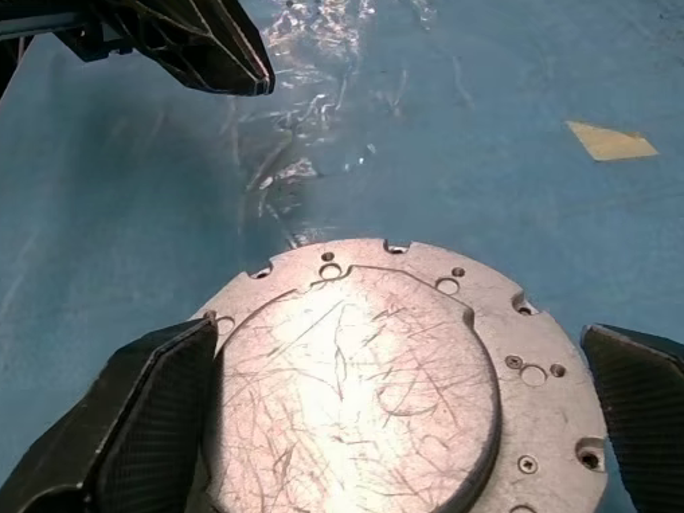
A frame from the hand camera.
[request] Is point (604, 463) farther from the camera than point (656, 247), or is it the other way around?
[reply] point (656, 247)
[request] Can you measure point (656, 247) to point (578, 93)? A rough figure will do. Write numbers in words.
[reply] nine centimetres
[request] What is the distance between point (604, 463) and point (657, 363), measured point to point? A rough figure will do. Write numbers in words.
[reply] two centimetres
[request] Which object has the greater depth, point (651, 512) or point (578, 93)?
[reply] point (578, 93)
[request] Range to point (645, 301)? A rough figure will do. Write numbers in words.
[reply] sixteen centimetres
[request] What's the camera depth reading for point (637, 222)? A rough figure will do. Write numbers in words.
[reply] eighteen centimetres
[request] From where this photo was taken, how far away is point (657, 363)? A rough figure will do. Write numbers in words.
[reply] eight centimetres
